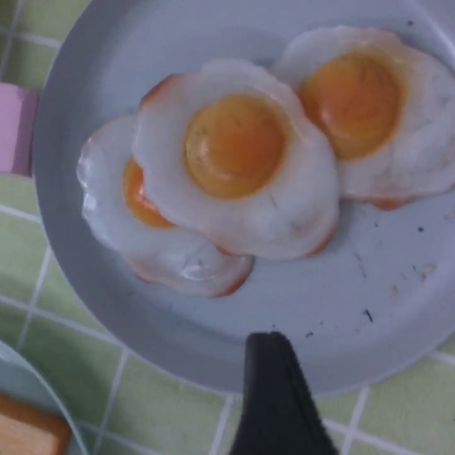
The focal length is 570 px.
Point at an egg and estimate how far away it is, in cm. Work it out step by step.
Pixel: (387, 102)
Endpoints: (338, 26), (434, 195)
Size in the image = √((434 − 338)² + (195 − 26)²) = 194 px
Actual size ≈ 7.5 cm
Depth = focal length × actual size / size in the image = 570 × 7.5 / 194 = 22.0 cm
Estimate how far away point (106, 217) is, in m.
0.25
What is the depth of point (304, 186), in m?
0.22
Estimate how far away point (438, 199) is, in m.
0.22
